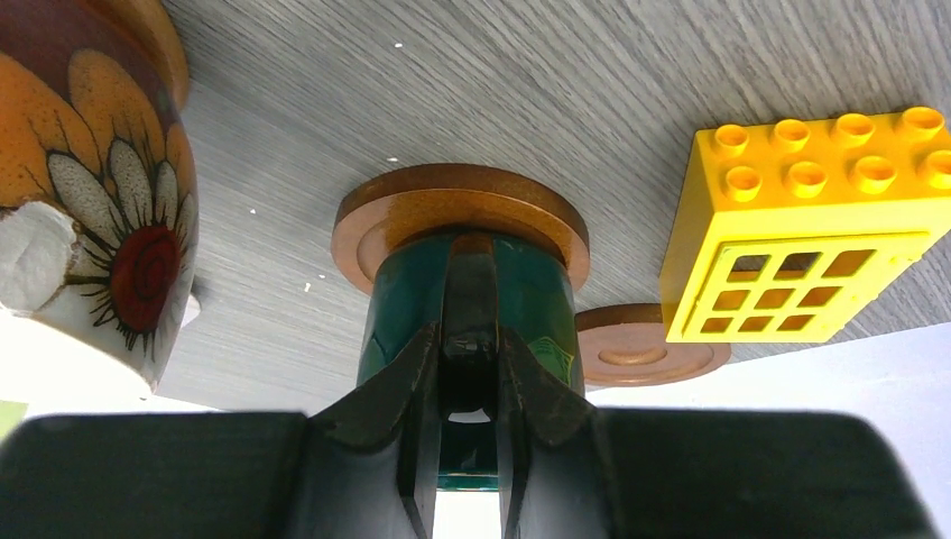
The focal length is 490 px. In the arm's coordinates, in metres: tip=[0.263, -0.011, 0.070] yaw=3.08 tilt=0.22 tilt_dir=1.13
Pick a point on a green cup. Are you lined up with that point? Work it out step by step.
Green cup: pixel (406, 303)
Spot straight below the gripper: (474, 257)
Error right in the picture ≈ -0.023 m
Error up in the picture ≈ -0.013 m
Picture right, in the arm's axes = (cos(yaw), sin(yaw)) = (cos(3.08), sin(3.08)) = (-0.998, 0.062)
Picture up, in the arm's axes = (-sin(yaw), cos(yaw)) = (-0.062, -0.998)
Move = error right · picture right + error up · picture up = -0.023 · (-0.998, 0.062) + (-0.013) · (-0.062, -0.998) = (0.024, 0.012) m
New position = tip + move = (0.263, -0.011) + (0.024, 0.012) = (0.287, 0.001) m
Length of the move = √(0.024² + 0.012²) = 0.027 m
Lined up (within 0.02 m)? 0.027 ≥ 0.02, so no
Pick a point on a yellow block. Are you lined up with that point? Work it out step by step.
Yellow block: pixel (808, 225)
Spot straight below the gripper: (474, 257)
Error right in the picture ≈ 0.094 m
Error up in the picture ≈ 0.027 m
Picture right, in the arm's axes = (cos(yaw), sin(yaw)) = (cos(3.08), sin(3.08)) = (-0.998, 0.062)
Picture up, in the arm's axes = (-sin(yaw), cos(yaw)) = (-0.062, -0.998)
Move = error right · picture right + error up · picture up = 0.094 · (-0.998, 0.062) + 0.027 · (-0.062, -0.998) = (-0.095, -0.021) m
New position = tip + move = (0.263, -0.011) + (-0.095, -0.021) = (0.168, -0.032) m
Length of the move = √((-0.095)² + (-0.021)²) = 0.097 m
Lined up (within 0.02 m)? 0.097 ≥ 0.02, so no
